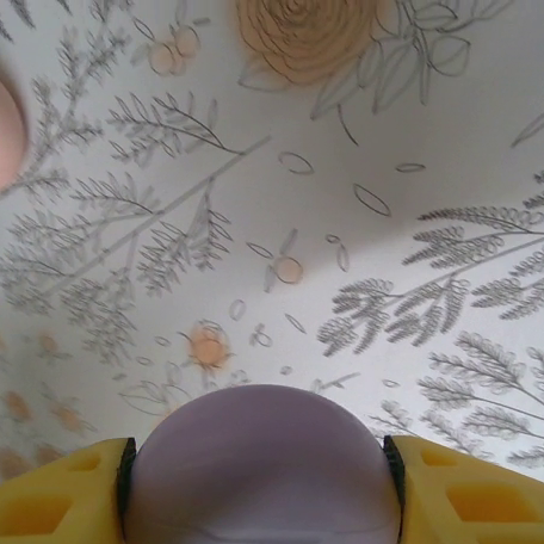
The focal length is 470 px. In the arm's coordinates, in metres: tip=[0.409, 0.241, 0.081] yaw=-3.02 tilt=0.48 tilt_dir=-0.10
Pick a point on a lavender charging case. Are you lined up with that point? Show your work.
Lavender charging case: pixel (263, 471)
Going straight down, the gripper lands at: (259, 463)
Error right in the picture ≈ 0.008 m
Error up in the picture ≈ 0.012 m
Picture right, in the arm's axes = (cos(yaw), sin(yaw)) = (cos(-3.02), sin(-3.02)) = (-0.993, -0.121)
Picture up, in the arm's axes = (-sin(yaw), cos(yaw)) = (0.121, -0.993)
Move = error right × picture right + error up × picture up = 0.008 × (-0.993, -0.121) + 0.012 × (0.121, -0.993) = (-0.006, -0.013) m
New position = tip + move = (0.409, 0.241) + (-0.006, -0.013) = (0.403, 0.228) m
Length of the move = √((-0.006)² + (-0.013)²) = 0.014 m
Lined up (within 0.02 m)? 0.014 < 0.02, so yes
